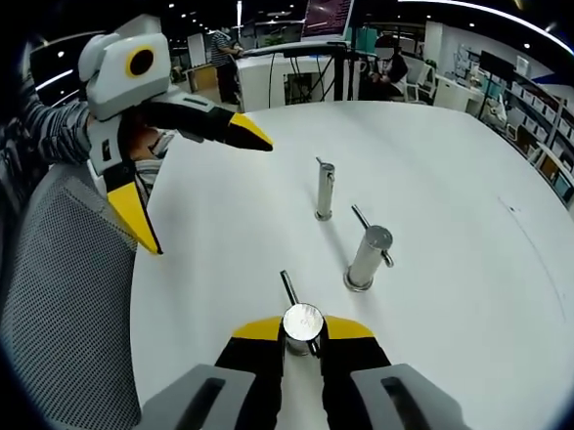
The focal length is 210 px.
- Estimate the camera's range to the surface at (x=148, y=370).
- 11.3 centimeters
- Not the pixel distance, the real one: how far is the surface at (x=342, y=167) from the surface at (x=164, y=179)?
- 28.6 centimeters
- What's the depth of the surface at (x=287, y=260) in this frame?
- 18.8 centimeters
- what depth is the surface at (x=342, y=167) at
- 28.2 centimeters
